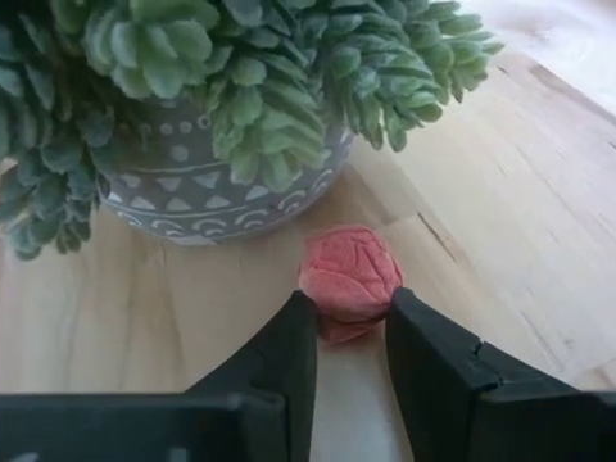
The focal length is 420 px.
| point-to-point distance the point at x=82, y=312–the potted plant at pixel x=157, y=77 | 0.10 metres |
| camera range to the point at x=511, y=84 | 0.18 metres |
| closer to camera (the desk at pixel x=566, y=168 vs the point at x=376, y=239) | The point at x=376, y=239 |
